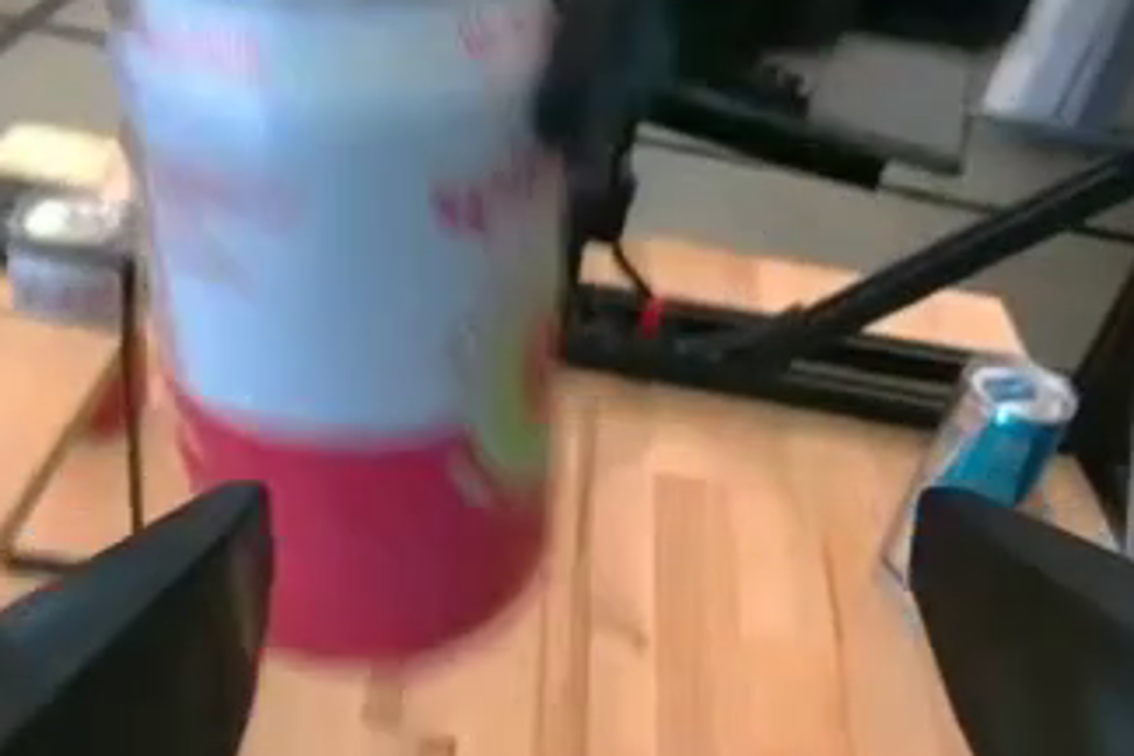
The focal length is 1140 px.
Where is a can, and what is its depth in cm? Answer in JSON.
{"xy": [337, 12], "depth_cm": 14.0}
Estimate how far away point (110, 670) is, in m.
0.07
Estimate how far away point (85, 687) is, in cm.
6.9
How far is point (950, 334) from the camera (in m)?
0.80
